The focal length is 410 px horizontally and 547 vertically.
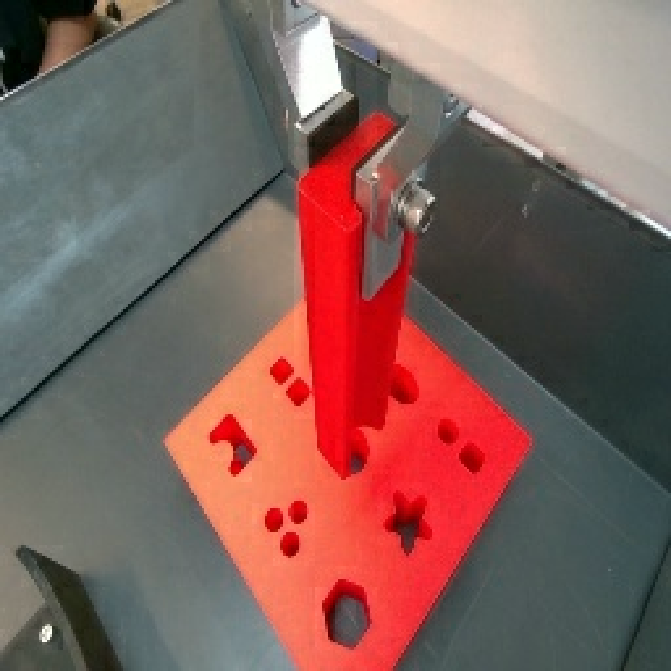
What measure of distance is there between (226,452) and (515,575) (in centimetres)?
25.9

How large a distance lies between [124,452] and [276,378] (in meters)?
0.168

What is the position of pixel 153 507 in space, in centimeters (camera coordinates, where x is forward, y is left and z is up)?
(38.7, 16.6, -12.3)

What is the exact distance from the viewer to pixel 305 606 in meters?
0.298

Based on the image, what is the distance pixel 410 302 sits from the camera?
478 mm

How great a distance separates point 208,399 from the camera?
37.7cm

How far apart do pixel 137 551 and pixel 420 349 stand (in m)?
0.296

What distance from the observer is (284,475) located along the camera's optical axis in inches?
13.47

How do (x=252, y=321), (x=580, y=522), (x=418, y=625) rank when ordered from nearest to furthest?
(x=418, y=625) < (x=580, y=522) < (x=252, y=321)

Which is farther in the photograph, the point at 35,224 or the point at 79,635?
the point at 35,224

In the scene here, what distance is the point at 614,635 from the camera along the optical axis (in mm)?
322

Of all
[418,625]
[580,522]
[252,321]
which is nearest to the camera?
[418,625]

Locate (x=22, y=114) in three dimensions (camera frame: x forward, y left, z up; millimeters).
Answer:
(433, 327, 177)

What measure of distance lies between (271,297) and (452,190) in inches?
8.73

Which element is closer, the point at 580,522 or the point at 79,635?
the point at 79,635

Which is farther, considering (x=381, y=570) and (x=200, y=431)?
(x=200, y=431)

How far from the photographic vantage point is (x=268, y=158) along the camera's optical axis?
1.881ft

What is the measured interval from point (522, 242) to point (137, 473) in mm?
409

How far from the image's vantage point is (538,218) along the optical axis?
1.205 ft

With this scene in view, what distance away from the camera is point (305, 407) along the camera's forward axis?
1.211 feet

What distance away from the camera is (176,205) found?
512 millimetres

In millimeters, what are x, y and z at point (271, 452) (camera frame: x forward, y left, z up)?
(352, 49, -75)

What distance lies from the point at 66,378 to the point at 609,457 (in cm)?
56.7
